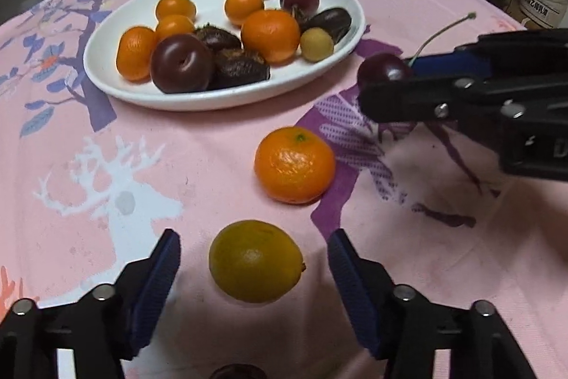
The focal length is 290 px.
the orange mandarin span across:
4.2 cm.
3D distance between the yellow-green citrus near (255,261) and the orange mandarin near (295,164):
5.3 cm.
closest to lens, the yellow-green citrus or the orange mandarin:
The yellow-green citrus.
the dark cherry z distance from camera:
11.6 cm.
